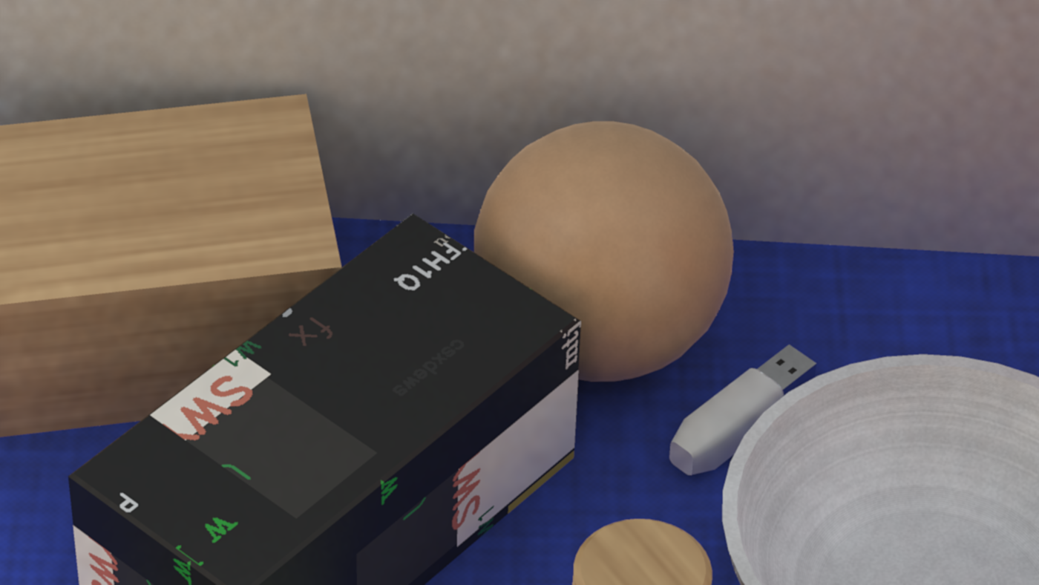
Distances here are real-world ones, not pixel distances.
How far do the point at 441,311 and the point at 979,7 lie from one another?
0.135 metres

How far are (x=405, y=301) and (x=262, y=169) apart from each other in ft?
0.176

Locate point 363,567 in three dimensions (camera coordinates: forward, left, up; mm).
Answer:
(698, 32, -55)

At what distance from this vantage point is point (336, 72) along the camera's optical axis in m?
0.769

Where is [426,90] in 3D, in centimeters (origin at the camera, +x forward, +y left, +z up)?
(77.1, 2.1, 4.5)

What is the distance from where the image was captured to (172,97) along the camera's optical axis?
2.548ft

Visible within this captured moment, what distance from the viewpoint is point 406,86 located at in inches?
30.33

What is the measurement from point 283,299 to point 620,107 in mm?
91

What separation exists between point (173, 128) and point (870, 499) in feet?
0.567

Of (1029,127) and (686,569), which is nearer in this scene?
(686,569)

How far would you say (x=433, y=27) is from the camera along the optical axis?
2.485 feet

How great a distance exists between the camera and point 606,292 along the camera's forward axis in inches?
28.66

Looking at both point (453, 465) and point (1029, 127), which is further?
point (1029, 127)

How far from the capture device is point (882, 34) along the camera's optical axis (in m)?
0.752

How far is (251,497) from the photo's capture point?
2.237ft

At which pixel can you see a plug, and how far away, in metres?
[736, 411], 0.746 metres

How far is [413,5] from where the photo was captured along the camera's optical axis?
2.472 feet

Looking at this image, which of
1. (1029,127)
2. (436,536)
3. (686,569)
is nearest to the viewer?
(686,569)
